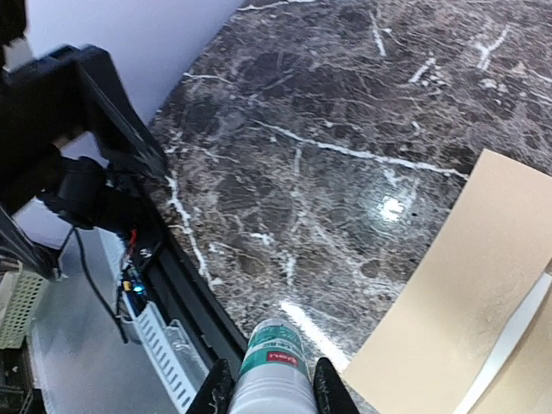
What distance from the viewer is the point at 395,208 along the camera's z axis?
27.8cm

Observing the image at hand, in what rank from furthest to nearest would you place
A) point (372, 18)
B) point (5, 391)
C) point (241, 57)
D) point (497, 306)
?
point (5, 391) > point (241, 57) > point (372, 18) > point (497, 306)

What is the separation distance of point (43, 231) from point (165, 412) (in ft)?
1.63

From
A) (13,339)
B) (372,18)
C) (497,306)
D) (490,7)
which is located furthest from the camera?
(13,339)

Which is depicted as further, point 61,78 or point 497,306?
point 497,306

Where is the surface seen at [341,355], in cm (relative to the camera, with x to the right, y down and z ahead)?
(5.4, 12.1, 25.9)

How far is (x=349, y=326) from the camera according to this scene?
0.868 ft

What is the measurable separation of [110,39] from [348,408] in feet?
2.07

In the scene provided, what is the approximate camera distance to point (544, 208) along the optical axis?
0.20 meters

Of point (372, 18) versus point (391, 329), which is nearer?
point (391, 329)

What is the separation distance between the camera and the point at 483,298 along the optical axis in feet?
0.67

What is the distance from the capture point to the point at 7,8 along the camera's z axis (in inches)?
3.86

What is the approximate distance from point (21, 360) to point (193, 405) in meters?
3.79

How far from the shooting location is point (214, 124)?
469mm

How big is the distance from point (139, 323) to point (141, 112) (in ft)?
1.30

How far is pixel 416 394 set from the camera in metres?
0.21

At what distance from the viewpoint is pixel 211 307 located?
354 millimetres

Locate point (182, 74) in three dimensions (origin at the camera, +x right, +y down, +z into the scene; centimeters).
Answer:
(-18.0, -25.5, 61.2)

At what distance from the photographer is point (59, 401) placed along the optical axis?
476mm

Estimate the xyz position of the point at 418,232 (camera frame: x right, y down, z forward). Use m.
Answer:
(0.114, 0.021, 0.259)

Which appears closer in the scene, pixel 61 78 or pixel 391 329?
pixel 61 78

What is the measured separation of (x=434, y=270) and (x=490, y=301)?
0.165 ft

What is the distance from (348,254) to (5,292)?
2.382 ft
